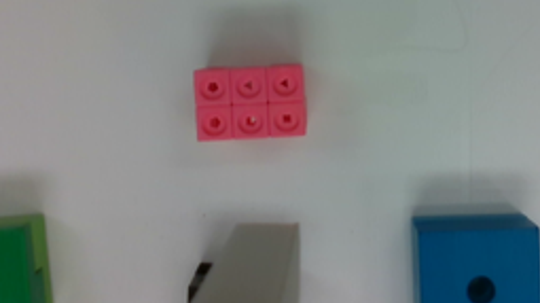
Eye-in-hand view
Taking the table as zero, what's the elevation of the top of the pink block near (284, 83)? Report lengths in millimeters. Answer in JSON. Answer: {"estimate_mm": 38}
